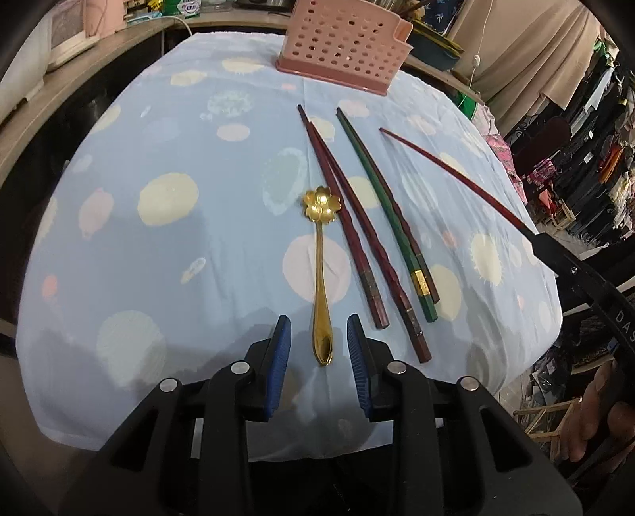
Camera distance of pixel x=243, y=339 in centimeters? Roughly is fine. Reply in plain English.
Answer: From the viewpoint of this photo, pixel x=243, y=339 is 12 cm away.
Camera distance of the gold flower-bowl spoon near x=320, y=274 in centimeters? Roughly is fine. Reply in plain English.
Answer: From the viewpoint of this photo, the gold flower-bowl spoon near x=320, y=274 is 15 cm away.
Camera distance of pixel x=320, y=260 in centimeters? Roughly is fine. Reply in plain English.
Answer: From the viewpoint of this photo, pixel x=320, y=260 is 16 cm away.
